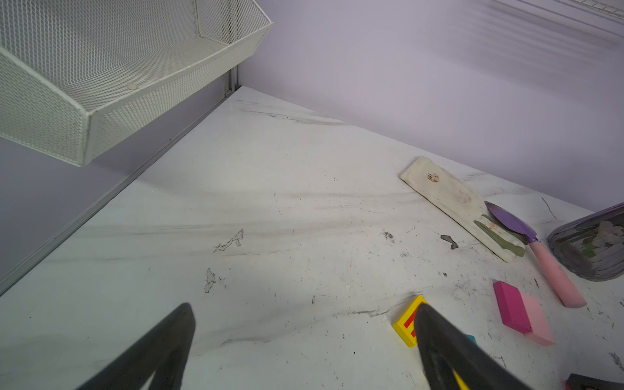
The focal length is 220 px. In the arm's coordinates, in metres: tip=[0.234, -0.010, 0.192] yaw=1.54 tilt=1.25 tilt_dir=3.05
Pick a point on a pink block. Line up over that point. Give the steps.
Pink block: pixel (514, 317)
Spot straight below the gripper: (267, 380)
Gap right in the picture ≈ 0.339 m
Gap up in the picture ≈ 0.068 m
Picture right, in the arm's axes = (cos(yaw), sin(yaw)) = (cos(1.54), sin(1.54)) = (0.031, 1.000)
Picture up, in the arm's axes = (-sin(yaw), cos(yaw)) = (-1.000, 0.031)
Move = gap right · picture right + gap up · picture up = 0.339 · (0.031, 1.000) + 0.068 · (-1.000, 0.031) = (-0.057, 0.341) m
Goal = tip + move = (0.234, -0.010) + (-0.057, 0.341) = (0.177, 0.331) m
Length of the move = √((-0.057)² + 0.341²) = 0.346 m
Already lined up (within 0.02 m)? 0.346 ≥ 0.02, so no
